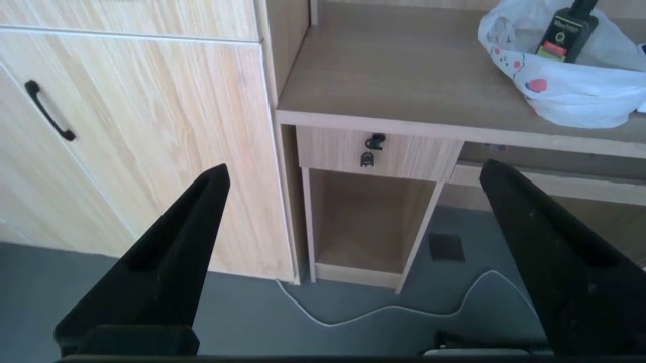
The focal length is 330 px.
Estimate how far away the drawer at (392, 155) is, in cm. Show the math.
Physical span ≈ 28.9 cm
Endpoints: (298, 147), (455, 161)
Span in pixels = √((455 − 298)² + (161 − 147)²) = 158 px
Distance from the camera = focal length × physical span ÷ span in pixels = 330 × 28.9 ÷ 158 = 60.4 cm
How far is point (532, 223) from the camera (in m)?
0.098
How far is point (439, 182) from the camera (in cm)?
64.4
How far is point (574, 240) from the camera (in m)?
0.087
